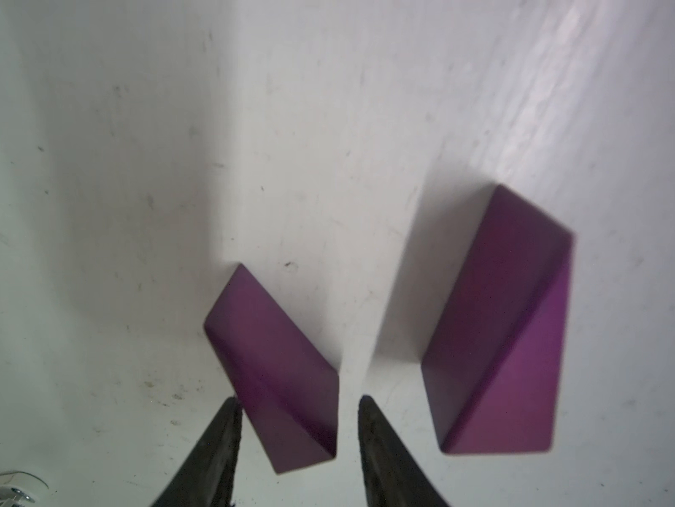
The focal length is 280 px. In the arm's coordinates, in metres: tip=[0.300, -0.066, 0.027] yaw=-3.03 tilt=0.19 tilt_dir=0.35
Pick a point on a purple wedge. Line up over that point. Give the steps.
Purple wedge: pixel (277, 373)
Spot straight below the gripper: (301, 410)
Error right in the picture ≈ -0.006 m
Error up in the picture ≈ 0.019 m
Picture right, in the arm's axes = (cos(yaw), sin(yaw)) = (cos(-3.03), sin(-3.03)) = (-0.994, -0.111)
Picture up, in the arm's axes = (-sin(yaw), cos(yaw)) = (0.111, -0.994)
Move = error right * picture right + error up * picture up = -0.006 * (-0.994, -0.111) + 0.019 * (0.111, -0.994) = (0.008, -0.018) m
Goal = tip + move = (0.300, -0.066) + (0.008, -0.018) = (0.308, -0.084) m
Length of the move = sqrt(0.008^2 + (-0.018)^2) = 0.01970 m
Lined up to begin with (within 0.02 m)? 0.01970 < 0.02, so yes
